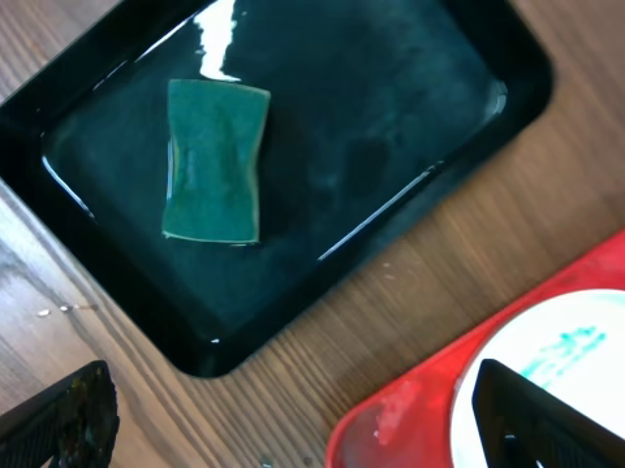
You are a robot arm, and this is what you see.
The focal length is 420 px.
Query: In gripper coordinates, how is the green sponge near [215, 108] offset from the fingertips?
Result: Head 44 millimeters to the left, 33 millimeters up and 167 millimeters forward.
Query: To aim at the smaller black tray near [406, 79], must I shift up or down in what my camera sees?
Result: In the picture, up.
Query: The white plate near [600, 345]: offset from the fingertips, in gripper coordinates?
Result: In the end effector's own frame, reaching the white plate near [600, 345] takes a move of 208 millimeters to the right, 121 millimeters down and 153 millimeters forward.
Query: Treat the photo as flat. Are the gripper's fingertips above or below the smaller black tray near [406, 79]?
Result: The gripper's fingertips appear below the smaller black tray near [406, 79] in the photo.
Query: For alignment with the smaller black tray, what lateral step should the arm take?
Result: Maybe 69 millimeters to the right.
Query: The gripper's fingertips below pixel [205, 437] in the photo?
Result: No.
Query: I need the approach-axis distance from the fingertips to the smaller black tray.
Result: Around 208 millimeters forward.
